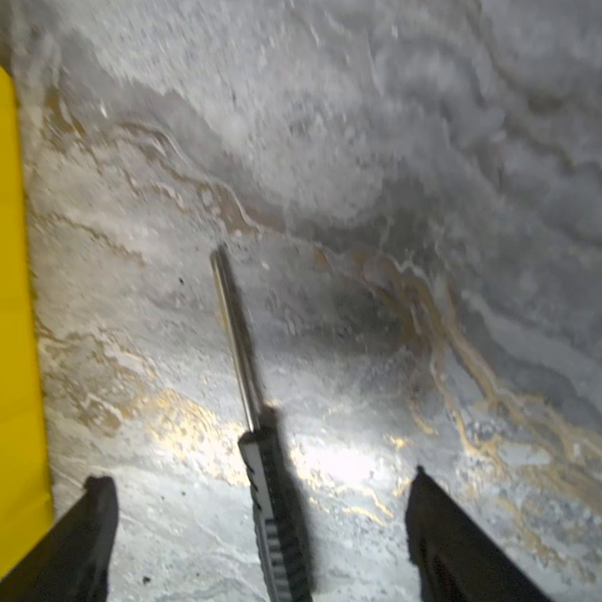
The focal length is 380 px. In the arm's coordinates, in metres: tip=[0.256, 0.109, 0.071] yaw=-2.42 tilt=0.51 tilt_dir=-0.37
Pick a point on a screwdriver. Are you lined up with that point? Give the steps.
Screwdriver: pixel (258, 443)
Going straight down, the gripper lands at: (310, 417)
Gap right in the picture ≈ -0.019 m
Gap up in the picture ≈ -0.008 m
Picture right, in the arm's axes = (cos(yaw), sin(yaw)) = (cos(-2.42), sin(-2.42)) = (-0.751, -0.661)
Picture up, in the arm's axes = (-sin(yaw), cos(yaw)) = (0.661, -0.751)
Move = gap right * picture right + gap up * picture up = -0.019 * (-0.751, -0.661) + (-0.008) * (0.661, -0.751) = (0.009, 0.019) m
Target = tip + move = (0.256, 0.109) + (0.009, 0.019) = (0.265, 0.128) m
Length of the move = sqrt(0.009^2 + 0.019^2) = 0.021 m
Lined up (within 0.02 m)? 0.021 >= 0.02, so no
